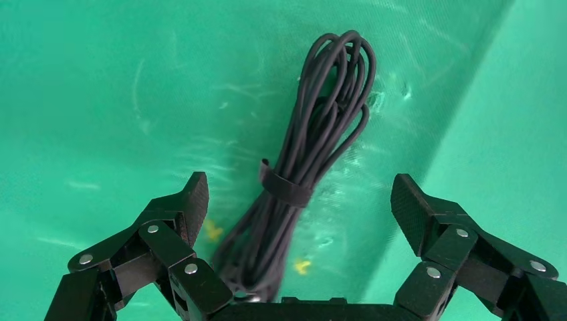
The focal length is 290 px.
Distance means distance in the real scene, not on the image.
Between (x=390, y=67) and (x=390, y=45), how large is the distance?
0.041 ft

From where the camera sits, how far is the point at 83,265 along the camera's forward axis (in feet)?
0.292

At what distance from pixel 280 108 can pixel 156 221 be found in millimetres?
99

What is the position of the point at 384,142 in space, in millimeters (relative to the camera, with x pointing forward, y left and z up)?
(182, -63, 14)

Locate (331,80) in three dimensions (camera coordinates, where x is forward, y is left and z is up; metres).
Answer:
(0.168, -0.028, 0.048)

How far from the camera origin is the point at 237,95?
17.5 cm

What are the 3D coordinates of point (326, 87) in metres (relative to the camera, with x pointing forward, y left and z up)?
(0.169, -0.025, 0.044)

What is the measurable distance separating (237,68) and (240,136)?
4.0cm

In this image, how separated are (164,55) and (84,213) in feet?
0.376

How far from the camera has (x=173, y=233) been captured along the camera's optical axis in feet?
0.332

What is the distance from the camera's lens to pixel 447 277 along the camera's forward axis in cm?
8.1

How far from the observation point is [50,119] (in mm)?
175

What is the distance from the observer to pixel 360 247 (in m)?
0.197

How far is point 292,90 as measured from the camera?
0.175 meters

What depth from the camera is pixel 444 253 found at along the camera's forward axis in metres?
0.092

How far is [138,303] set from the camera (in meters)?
0.201

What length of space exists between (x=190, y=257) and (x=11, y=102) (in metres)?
0.170

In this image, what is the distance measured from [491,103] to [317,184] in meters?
0.119
